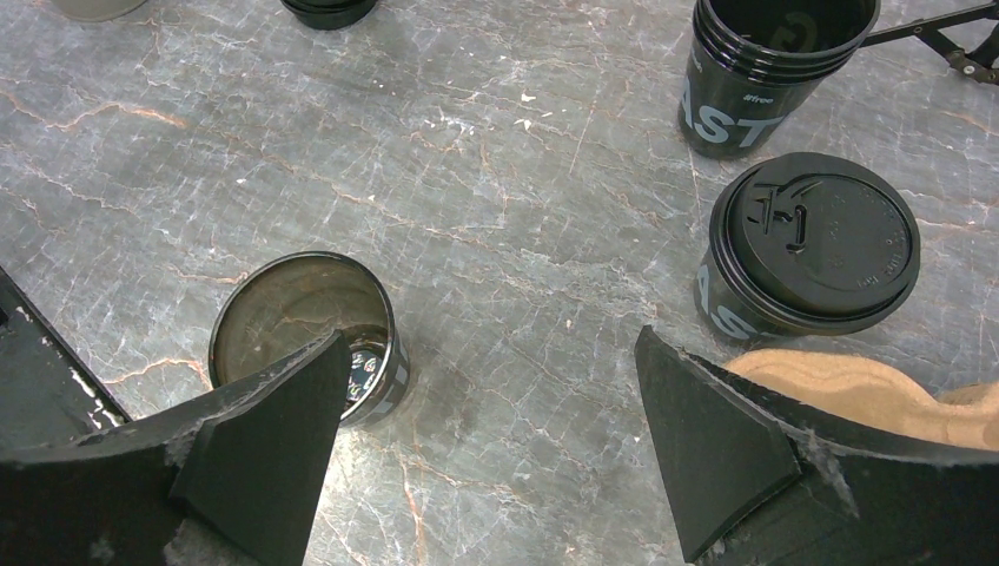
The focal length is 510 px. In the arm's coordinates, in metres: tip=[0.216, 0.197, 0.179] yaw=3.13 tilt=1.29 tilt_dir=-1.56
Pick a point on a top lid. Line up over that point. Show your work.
Top lid: pixel (824, 235)
Where the gripper would land: (514, 422)
Gap right in the picture ~ 0.143 m
Gap up in the picture ~ 0.065 m
Picture right, in the arm's axes = (cos(yaw), sin(yaw)) = (cos(3.13), sin(3.13)) = (-1.000, 0.012)
Picture up, in the arm's axes = (-sin(yaw), cos(yaw)) = (-0.012, -1.000)
Move = gap right * picture right + gap up * picture up = 0.143 * (-1.000, 0.012) + 0.065 * (-0.012, -1.000) = (-0.144, -0.063) m
Target = tip + move = (0.216, 0.197) + (-0.144, -0.063) = (0.072, 0.134) m
Distance to move = sqrt((-0.144)**2 + (-0.063)**2) = 0.157 m
Lined up before the move (within 0.02 m)? 0.157 >= 0.02, so no
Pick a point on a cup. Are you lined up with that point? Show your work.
Cup: pixel (313, 294)
Where the gripper would land: (514, 422)
Gap right in the picture ~ -0.104 m
Gap up in the picture ~ 0.059 m
Picture right, in the arm's axes = (cos(yaw), sin(yaw)) = (cos(3.13), sin(3.13)) = (-1.000, 0.012)
Picture up, in the arm's axes = (-sin(yaw), cos(yaw)) = (-0.012, -1.000)
Move = gap right * picture right + gap up * picture up = -0.104 * (-1.000, 0.012) + 0.059 * (-0.012, -1.000) = (0.103, -0.060) m
Target = tip + move = (0.216, 0.197) + (0.103, -0.060) = (0.319, 0.137) m
Distance to move = sqrt(0.103**2 + (-0.060)**2) = 0.119 m
Lined up (within 0.02 m)? 0.119 >= 0.02, so no
